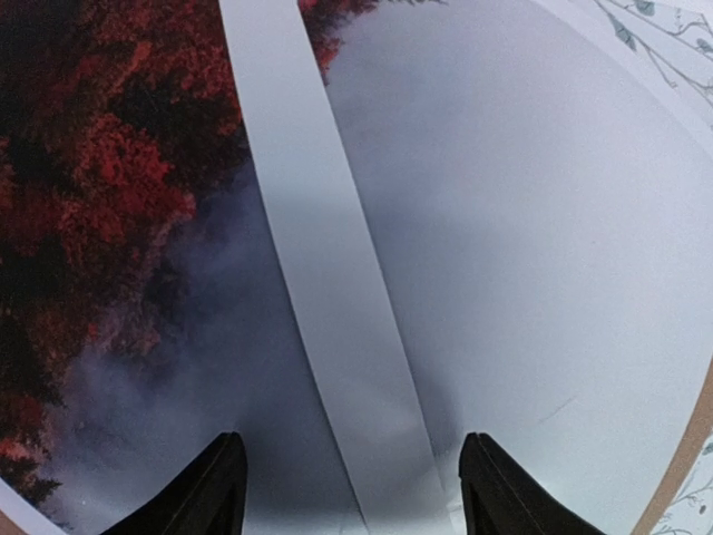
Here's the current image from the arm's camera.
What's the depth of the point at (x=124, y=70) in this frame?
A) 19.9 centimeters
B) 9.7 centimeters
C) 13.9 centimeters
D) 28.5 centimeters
B
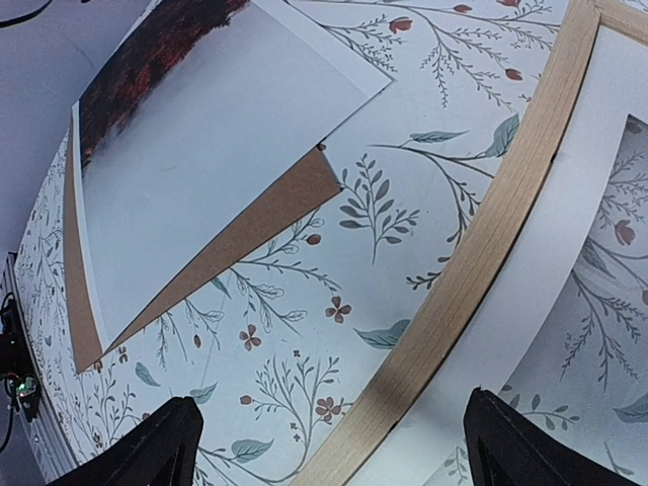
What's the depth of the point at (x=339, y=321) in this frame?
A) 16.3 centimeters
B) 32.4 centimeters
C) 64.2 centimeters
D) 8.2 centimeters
A
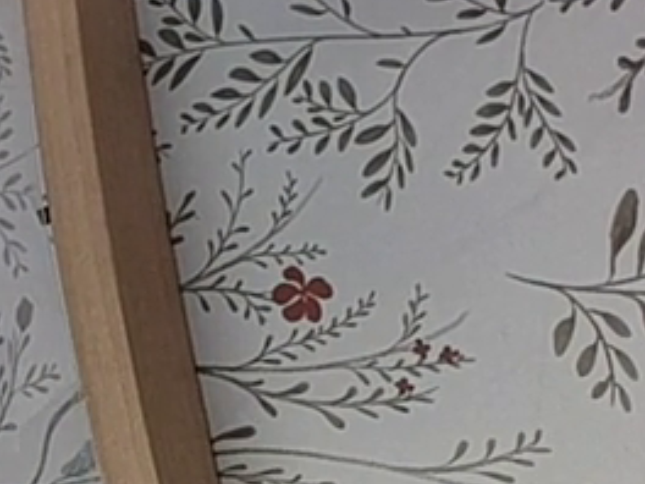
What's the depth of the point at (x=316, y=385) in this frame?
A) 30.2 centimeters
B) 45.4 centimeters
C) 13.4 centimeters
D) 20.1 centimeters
D
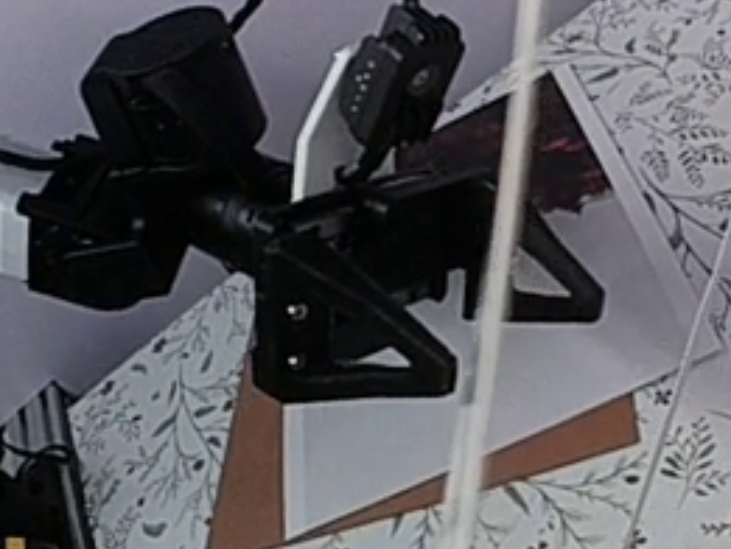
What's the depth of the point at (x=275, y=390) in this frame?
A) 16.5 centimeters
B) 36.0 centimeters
B
